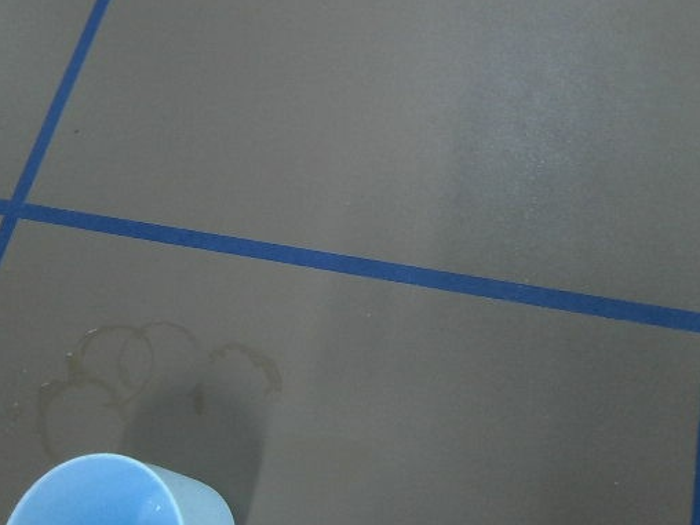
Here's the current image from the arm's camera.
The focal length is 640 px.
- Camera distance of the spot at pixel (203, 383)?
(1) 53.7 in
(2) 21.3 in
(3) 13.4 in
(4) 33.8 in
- (3)
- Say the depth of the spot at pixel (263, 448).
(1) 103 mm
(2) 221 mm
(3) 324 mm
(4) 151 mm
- (3)
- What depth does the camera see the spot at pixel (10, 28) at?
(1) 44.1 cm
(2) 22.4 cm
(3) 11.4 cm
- (1)
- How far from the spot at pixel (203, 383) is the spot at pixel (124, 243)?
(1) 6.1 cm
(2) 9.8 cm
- (2)
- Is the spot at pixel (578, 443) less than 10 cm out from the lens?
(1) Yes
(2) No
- (2)
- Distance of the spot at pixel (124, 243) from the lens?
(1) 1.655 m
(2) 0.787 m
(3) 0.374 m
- (3)
